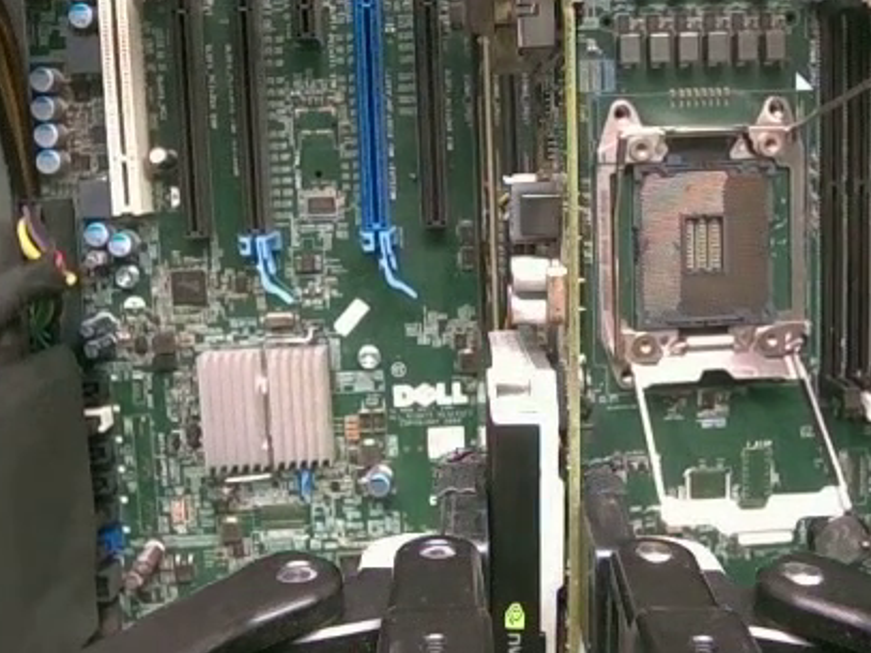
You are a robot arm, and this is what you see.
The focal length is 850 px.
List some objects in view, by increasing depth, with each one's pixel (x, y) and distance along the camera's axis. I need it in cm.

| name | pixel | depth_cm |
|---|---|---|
| silver heatsink | [266, 405] | 29.7 |
| black memory slot | [857, 39] | 29.9 |
| black memory slot | [827, 127] | 30.1 |
| metal cpu socket | [703, 257] | 30.4 |

